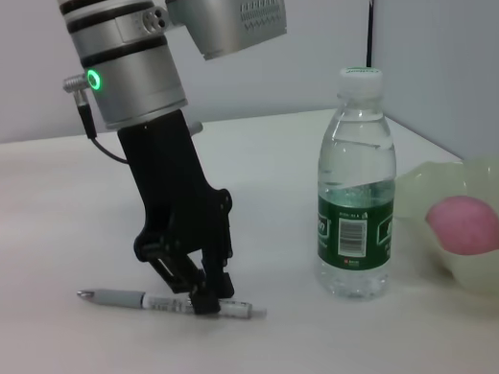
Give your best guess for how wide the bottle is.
5.8 centimeters

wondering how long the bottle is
18.2 centimeters

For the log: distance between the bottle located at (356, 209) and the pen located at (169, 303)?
16.1 centimeters

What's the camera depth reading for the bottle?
43.2 centimeters

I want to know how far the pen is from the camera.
44.8 centimeters

